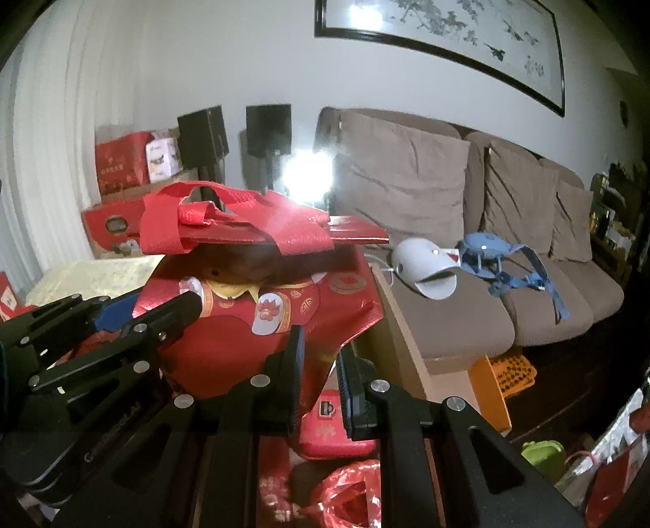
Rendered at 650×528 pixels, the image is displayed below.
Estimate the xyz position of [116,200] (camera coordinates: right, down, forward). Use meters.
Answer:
(-0.738, -0.245, 0.666)

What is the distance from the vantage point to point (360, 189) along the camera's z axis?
33.36 inches

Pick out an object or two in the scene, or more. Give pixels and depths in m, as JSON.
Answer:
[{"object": "brown sofa", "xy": [455, 321], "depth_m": 0.603}, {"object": "red gift bag", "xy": [260, 321], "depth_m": 0.137}, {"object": "cardboard panel", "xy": [400, 337], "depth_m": 0.277}]

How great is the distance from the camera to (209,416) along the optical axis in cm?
6.6

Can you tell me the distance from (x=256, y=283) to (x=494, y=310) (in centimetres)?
77.1

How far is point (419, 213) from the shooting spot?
34.18 inches

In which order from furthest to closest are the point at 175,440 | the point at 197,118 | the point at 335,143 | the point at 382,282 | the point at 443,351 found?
the point at 335,143
the point at 197,118
the point at 443,351
the point at 382,282
the point at 175,440

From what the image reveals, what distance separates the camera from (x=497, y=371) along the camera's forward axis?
71.3cm

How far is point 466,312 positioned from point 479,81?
1.233m

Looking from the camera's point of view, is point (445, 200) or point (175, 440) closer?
point (175, 440)

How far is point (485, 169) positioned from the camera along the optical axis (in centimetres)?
91.2

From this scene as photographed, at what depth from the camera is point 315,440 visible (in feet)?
0.627

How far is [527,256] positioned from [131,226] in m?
1.521

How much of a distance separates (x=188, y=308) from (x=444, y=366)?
68.7cm

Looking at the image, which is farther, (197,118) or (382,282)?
(197,118)

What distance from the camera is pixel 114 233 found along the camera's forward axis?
719mm

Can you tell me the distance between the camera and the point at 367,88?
2.944ft

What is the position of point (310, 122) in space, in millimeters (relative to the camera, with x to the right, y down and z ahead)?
(-36, -663, 1006)
